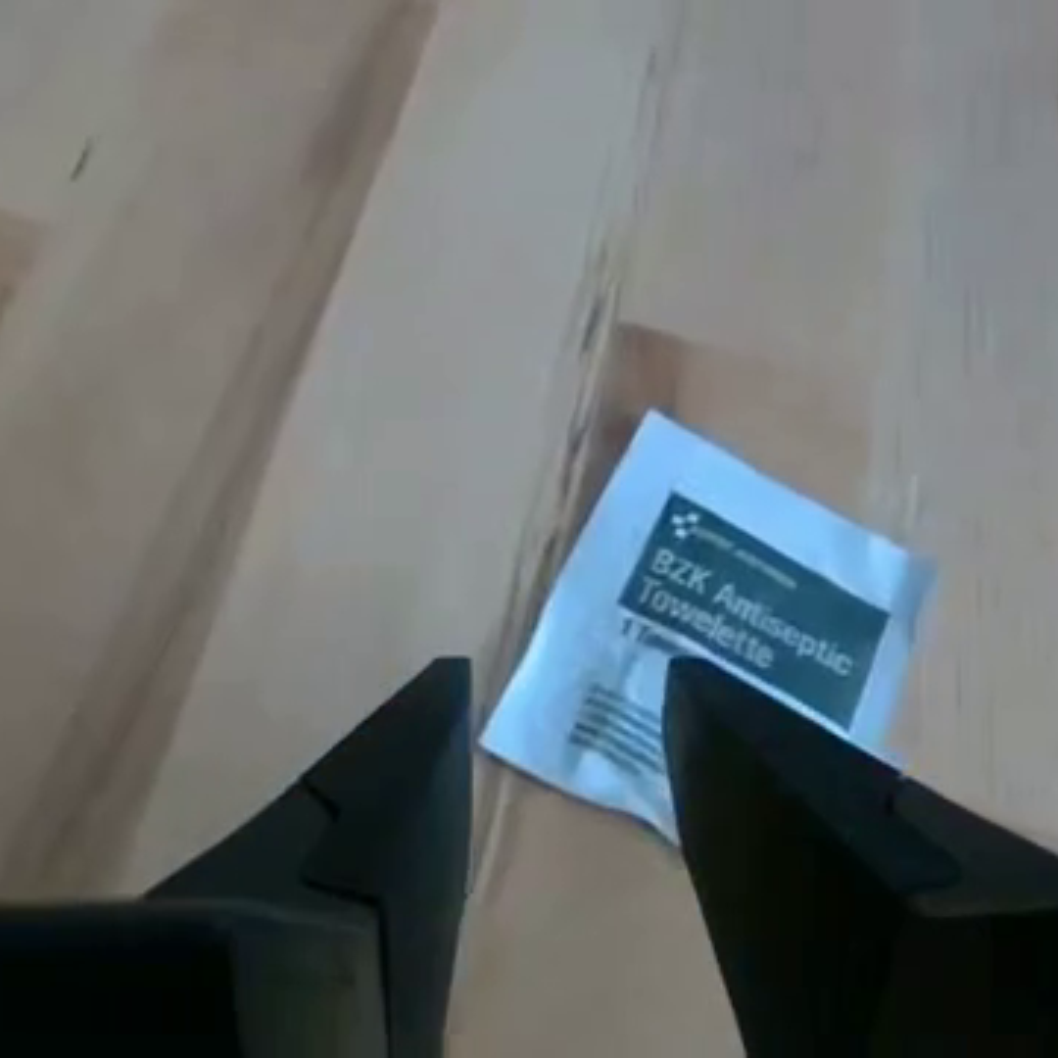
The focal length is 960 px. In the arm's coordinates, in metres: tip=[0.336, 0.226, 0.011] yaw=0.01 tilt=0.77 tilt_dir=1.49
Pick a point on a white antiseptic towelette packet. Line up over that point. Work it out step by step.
White antiseptic towelette packet: at (727, 624)
Where the gripper would land: (553, 726)
Gap right in the picture ≈ 0.024 m
Gap up in the picture ≈ 0.015 m
Picture right, in the arm's axes = (cos(yaw), sin(yaw)) = (cos(0.01), sin(0.01)) = (1.000, 0.010)
Picture up, in the arm's axes = (-sin(yaw), cos(yaw)) = (-0.010, 1.000)
Move = gap right × picture right + gap up × picture up = 0.024 × (1.000, 0.010) + 0.015 × (-0.010, 1.000) = (0.024, 0.015) m
New position = tip + move = (0.336, 0.226) + (0.024, 0.015) = (0.360, 0.241) m
Distance to move = √(0.024² + 0.015²) = 0.028 m
Lined up before the move (within 0.02 m)? 0.028 ≥ 0.02, so no
